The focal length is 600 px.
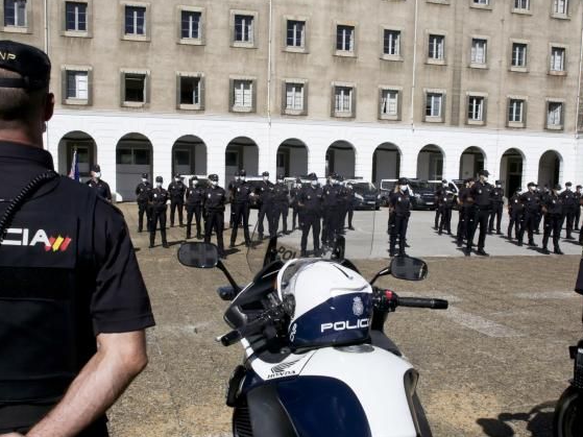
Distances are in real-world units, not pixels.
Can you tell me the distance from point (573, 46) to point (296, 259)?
124ft

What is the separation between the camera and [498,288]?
955cm

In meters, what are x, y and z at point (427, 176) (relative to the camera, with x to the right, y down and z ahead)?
(8.07, -2.45, 36.53)

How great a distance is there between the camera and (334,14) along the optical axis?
31.3 meters

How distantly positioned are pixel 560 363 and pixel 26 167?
525 cm

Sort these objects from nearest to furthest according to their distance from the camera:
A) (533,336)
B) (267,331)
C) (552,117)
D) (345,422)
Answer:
(345,422), (267,331), (533,336), (552,117)

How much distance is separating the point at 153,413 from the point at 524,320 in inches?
192

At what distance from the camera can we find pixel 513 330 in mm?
6751

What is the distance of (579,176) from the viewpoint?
3556 cm

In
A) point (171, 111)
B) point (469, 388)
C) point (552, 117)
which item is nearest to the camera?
point (469, 388)

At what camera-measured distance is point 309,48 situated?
30854 mm

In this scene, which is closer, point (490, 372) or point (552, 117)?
point (490, 372)

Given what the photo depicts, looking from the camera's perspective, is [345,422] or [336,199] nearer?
[345,422]

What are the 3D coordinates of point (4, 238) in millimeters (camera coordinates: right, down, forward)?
(-714, 50, 1469)

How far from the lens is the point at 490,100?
34.3 metres

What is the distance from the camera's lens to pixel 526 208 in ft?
54.0

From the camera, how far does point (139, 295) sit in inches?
63.1

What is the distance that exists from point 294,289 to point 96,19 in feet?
94.8

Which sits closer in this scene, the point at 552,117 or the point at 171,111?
the point at 171,111

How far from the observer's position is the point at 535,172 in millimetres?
35146

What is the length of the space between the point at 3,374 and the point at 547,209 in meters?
15.8

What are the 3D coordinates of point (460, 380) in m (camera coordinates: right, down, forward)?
(1.40, 1.34, 4.98)

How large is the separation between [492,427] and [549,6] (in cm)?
3611
